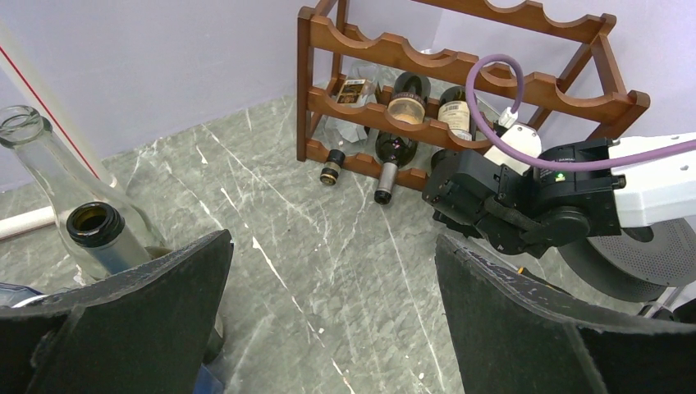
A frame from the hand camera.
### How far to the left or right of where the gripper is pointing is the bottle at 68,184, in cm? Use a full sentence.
To line the gripper up with the bottle at 68,184, it needs to move 22.7 centimeters to the left.

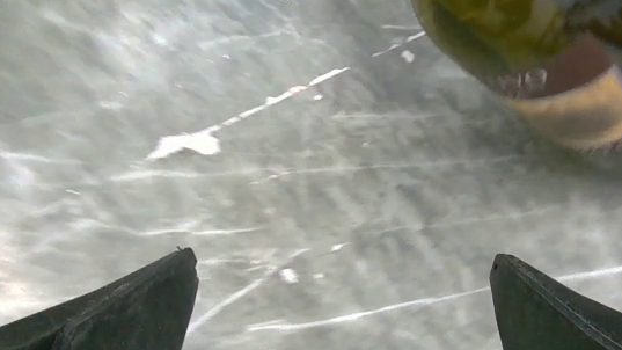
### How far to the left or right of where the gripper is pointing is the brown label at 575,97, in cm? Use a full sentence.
To line the gripper up with the brown label at 575,97, it needs to move 8.6 centimeters to the right.

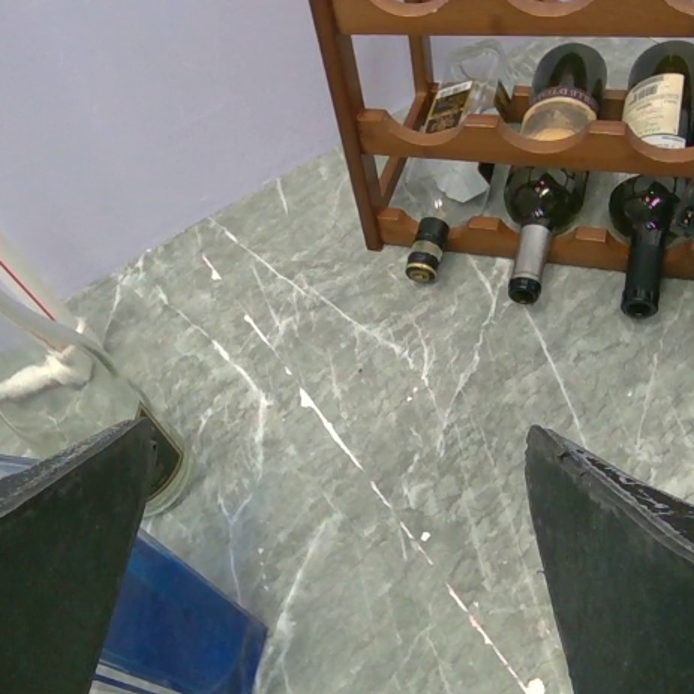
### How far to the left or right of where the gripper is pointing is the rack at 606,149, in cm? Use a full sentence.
To line the gripper up with the rack at 606,149, it needs to move 18.7 centimeters to the right.

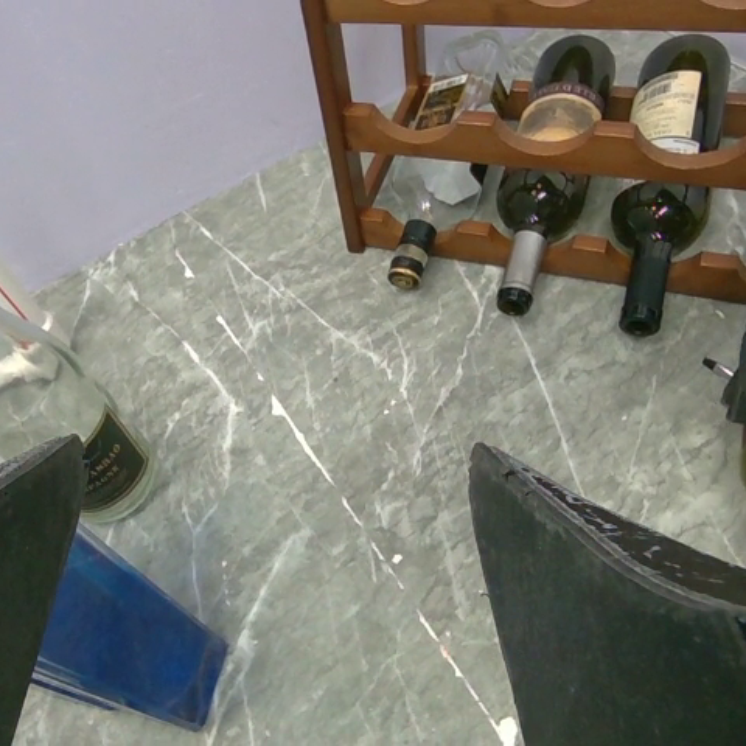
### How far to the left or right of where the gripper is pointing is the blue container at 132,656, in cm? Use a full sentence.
To line the gripper up with the blue container at 132,656, it needs to move 7.9 centimeters to the left.

